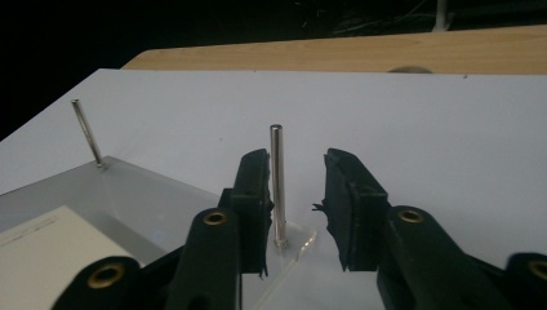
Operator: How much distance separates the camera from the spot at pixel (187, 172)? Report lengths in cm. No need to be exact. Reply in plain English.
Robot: From where the picture was taken, the spot at pixel (187, 172) is about 24 cm away.
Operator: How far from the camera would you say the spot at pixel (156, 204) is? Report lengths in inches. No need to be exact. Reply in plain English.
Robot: The spot at pixel (156, 204) sits 9 in from the camera.
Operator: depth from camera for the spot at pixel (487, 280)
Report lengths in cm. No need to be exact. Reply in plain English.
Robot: Measured from the camera, the spot at pixel (487, 280) is 5 cm away.
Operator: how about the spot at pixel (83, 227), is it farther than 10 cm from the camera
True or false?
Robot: true
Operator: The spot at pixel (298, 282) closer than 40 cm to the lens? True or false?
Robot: true
